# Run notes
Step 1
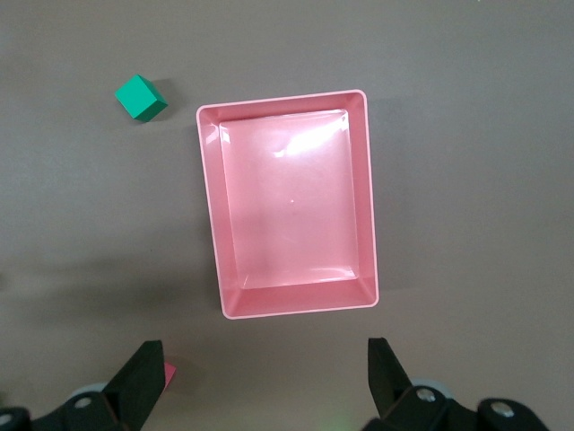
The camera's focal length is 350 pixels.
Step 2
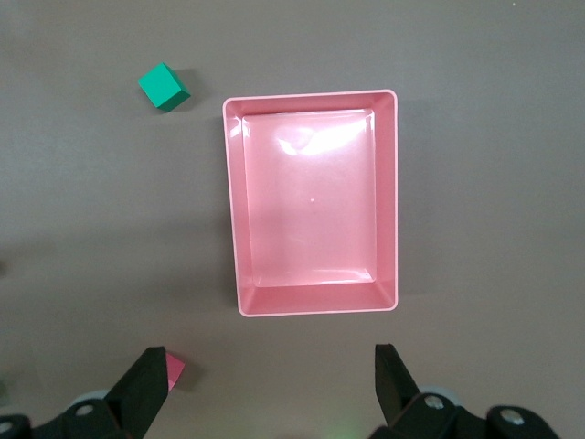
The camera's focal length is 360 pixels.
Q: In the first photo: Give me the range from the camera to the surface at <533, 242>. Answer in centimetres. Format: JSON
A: {"value_cm": 61.1}
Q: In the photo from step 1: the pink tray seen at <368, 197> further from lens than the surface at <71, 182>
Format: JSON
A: {"value": false}
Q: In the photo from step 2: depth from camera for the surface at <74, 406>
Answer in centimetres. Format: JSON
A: {"value_cm": 10.2}
